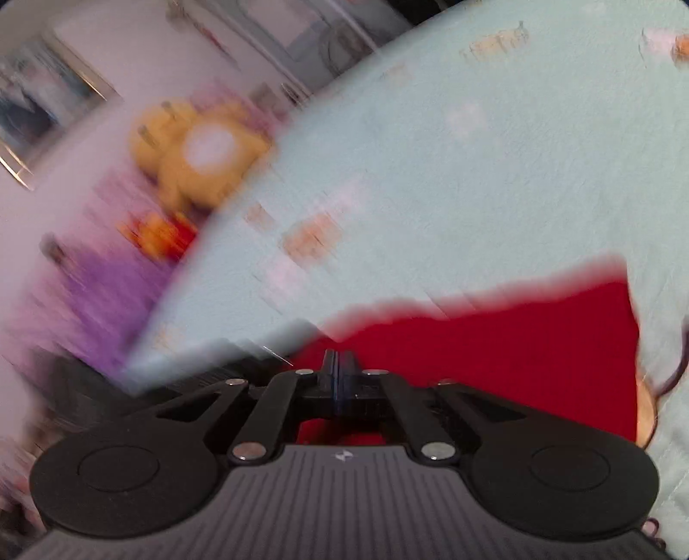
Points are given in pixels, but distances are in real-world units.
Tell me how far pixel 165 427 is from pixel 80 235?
4.585 ft

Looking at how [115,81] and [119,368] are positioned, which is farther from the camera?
[115,81]

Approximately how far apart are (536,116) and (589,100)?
0.218 feet

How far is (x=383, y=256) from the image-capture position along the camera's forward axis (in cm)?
31.1

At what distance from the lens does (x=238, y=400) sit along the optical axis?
78 mm

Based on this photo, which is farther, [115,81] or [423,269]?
[115,81]

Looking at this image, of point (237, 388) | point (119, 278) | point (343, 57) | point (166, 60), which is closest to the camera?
point (237, 388)

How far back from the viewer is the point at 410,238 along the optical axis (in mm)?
295

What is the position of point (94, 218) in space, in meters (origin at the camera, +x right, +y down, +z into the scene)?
(-1.047, -0.260, 1.016)

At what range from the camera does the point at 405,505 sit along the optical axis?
0.140 ft

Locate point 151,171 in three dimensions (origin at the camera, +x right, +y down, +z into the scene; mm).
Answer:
(-837, -470, 1139)

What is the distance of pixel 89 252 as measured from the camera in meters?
0.975

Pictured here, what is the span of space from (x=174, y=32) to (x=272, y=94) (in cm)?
92.9

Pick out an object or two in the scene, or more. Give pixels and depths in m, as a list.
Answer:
- yellow plush toy [193, 154]: 1.129 m

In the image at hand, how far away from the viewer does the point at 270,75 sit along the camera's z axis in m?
2.049

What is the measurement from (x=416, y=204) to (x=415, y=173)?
7.0 centimetres

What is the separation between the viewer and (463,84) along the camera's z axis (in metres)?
0.465

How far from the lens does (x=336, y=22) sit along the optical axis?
5.585 ft
